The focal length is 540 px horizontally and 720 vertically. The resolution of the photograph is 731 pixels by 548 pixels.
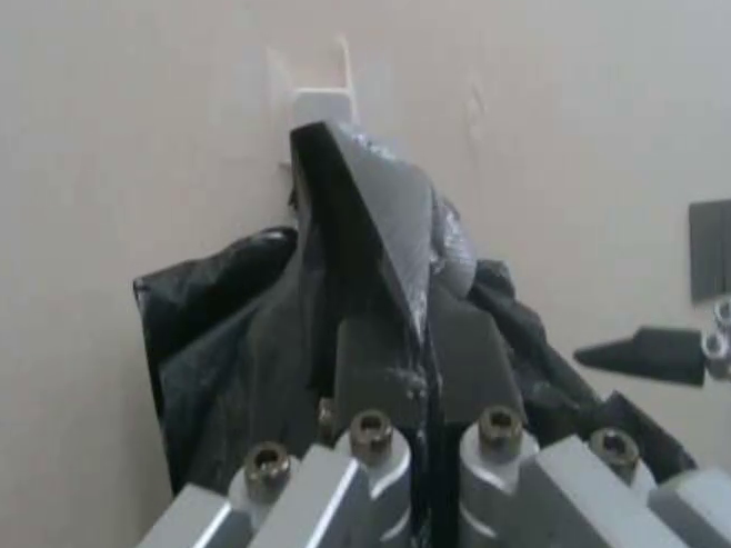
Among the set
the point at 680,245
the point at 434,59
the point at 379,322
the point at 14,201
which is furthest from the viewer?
the point at 680,245

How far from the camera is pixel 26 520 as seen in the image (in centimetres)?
31.3

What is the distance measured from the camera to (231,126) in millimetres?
355

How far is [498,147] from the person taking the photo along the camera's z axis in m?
0.47

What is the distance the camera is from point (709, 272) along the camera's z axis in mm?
630

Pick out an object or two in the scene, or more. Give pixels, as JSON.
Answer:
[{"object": "trash bag", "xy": [377, 207]}]

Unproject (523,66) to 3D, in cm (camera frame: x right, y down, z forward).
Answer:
(14.0, -13.7, 47.3)

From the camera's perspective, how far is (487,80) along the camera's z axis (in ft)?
1.49

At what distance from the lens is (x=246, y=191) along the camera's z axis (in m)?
0.36

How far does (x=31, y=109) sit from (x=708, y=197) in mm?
668

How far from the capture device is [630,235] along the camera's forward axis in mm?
561

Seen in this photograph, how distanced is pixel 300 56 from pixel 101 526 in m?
0.26

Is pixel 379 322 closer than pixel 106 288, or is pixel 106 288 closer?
pixel 379 322

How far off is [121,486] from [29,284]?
0.11 meters

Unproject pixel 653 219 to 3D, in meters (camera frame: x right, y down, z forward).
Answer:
(0.310, -0.044, 0.578)

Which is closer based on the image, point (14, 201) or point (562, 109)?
point (14, 201)

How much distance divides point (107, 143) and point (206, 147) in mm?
58

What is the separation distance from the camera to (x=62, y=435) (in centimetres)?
31.9
